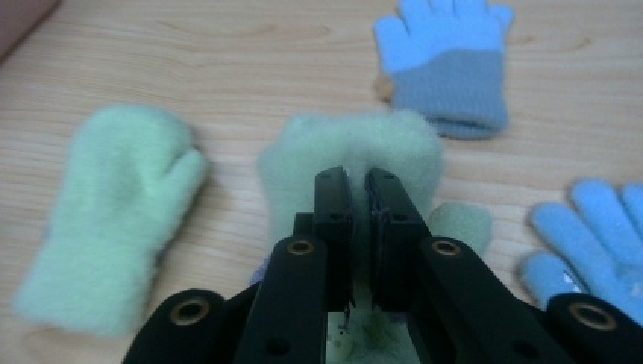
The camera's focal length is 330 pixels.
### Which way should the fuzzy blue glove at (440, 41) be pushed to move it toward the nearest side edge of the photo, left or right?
right

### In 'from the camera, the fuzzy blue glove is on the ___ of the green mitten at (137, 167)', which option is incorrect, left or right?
left

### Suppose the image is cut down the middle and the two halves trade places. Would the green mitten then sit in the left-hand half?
no

